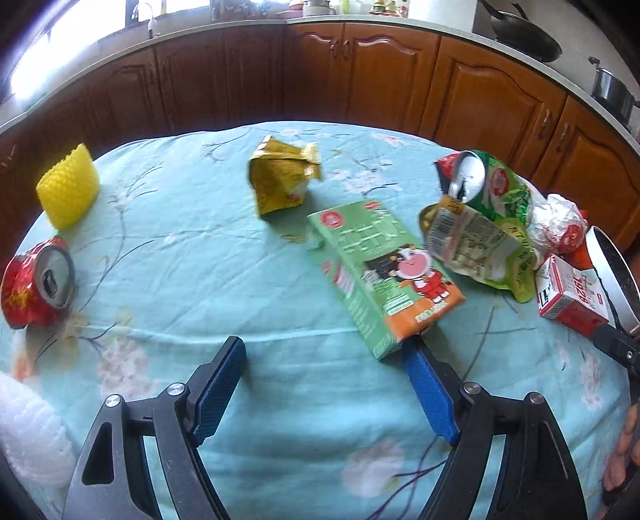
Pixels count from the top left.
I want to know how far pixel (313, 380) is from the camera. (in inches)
5.0 inches.

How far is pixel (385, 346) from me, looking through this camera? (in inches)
4.6 inches.

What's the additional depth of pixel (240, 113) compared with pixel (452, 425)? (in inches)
42.7 inches.

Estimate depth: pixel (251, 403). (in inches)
4.6 inches.

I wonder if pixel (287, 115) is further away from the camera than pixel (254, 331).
Yes.

